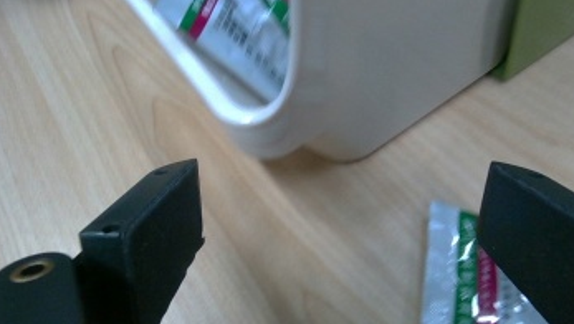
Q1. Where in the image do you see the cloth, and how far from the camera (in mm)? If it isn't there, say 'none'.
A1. none

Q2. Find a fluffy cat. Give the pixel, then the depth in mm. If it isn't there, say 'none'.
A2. none

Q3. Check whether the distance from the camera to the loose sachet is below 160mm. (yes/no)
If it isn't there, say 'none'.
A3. yes

